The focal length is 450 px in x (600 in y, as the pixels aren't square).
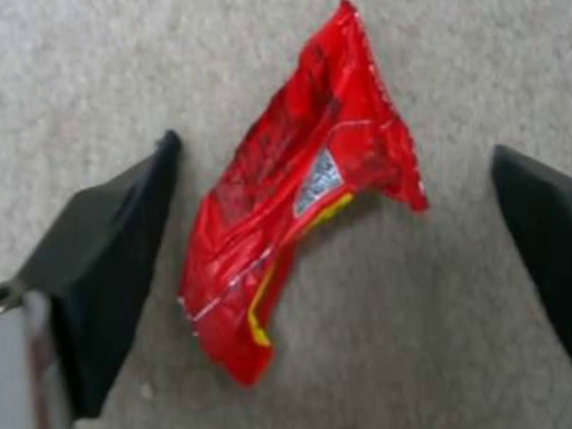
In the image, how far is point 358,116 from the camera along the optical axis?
106 millimetres

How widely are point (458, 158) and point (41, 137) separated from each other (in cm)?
11.6

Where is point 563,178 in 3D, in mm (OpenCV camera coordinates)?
(65, -6, 103)

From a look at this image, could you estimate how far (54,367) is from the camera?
0.080 meters

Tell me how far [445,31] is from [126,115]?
3.66 inches

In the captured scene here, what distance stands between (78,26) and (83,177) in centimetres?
3.4

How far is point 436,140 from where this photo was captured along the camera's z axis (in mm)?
125

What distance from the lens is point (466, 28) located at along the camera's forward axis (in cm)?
12.8

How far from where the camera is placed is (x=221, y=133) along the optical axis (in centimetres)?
12.6

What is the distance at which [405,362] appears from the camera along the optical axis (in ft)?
0.390

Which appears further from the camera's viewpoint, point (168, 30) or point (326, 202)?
point (168, 30)

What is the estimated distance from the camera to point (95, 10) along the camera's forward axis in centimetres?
13.1

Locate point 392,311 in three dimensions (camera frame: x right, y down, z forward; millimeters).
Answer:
(28, 19, 120)

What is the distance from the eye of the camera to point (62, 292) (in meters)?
0.081

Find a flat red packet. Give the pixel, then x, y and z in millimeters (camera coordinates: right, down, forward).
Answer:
(299, 189), at (3, -5, 107)

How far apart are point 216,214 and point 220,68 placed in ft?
0.116
